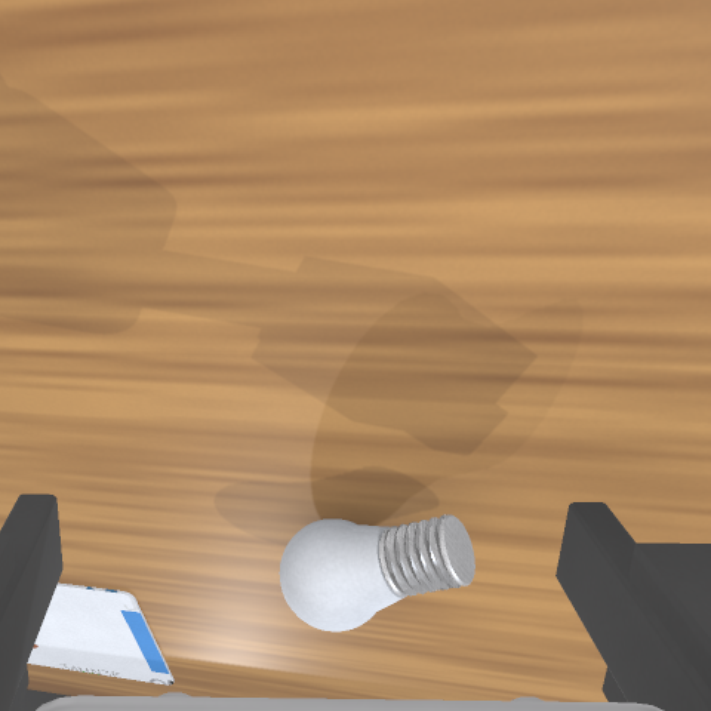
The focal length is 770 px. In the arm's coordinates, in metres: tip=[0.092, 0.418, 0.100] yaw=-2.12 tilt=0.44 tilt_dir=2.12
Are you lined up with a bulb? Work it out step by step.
Bulb: at (371, 568)
Where the gripper would land: (334, 416)
Error right in the image ~ 0.012 m
Error up in the image ~ -0.023 m
Image right, in the arm's axes = (cos(yaw), sin(yaw)) = (cos(-2.12), sin(-2.12)) = (-0.522, -0.853)
Image up, in the arm's axes = (-sin(yaw), cos(yaw)) = (0.853, -0.522)
Move = error right * image right + error up * image up = 0.012 * (-0.522, -0.853) + (-0.023) * (0.853, -0.522) = (-0.026, 0.002) m
New position = tip + move = (0.092, 0.418) + (-0.026, 0.002) = (0.066, 0.420) m
Distance to move = sqrt((-0.026)**2 + 0.002**2) = 0.026 m
Lined up (within 0.02 m)? 0.026 >= 0.02, so no
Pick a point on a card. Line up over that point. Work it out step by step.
Card: at (99, 636)
Where the gripper would land: (334, 416)
Error right in the image ~ -0.062 m
Error up in the image ~ -0.114 m
Image right, in the arm's axes = (cos(yaw), sin(yaw)) = (cos(-2.12), sin(-2.12)) = (-0.522, -0.853)
Image up, in the arm's axes = (-sin(yaw), cos(yaw)) = (0.853, -0.522)
Move = error right * image right + error up * image up = -0.062 * (-0.522, -0.853) + (-0.114) * (0.853, -0.522) = (-0.065, 0.112) m
New position = tip + move = (0.092, 0.418) + (-0.065, 0.112) = (0.027, 0.530) m
Distance to move = sqrt((-0.065)**2 + 0.112**2) = 0.129 m
Lined up before the move (within 0.02 m)? 0.129 >= 0.02, so no
